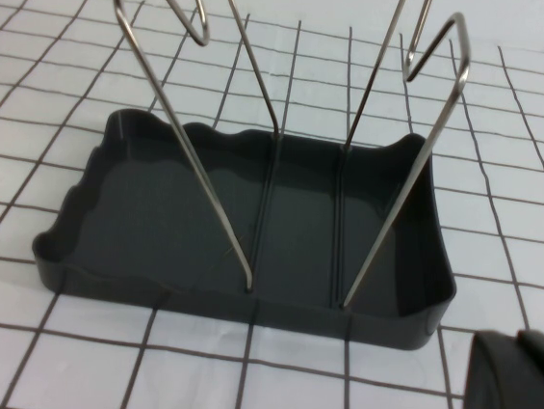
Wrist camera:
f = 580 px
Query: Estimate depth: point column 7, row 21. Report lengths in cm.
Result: Roughly 50.9 cm.
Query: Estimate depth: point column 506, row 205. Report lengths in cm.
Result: Roughly 41.2 cm.
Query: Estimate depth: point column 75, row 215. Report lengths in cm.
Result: Roughly 34.1 cm.
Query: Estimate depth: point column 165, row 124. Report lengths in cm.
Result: Roughly 40.8 cm.
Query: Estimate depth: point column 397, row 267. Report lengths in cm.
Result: Roughly 34.7 cm.
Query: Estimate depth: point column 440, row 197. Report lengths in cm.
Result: Roughly 40.9 cm.
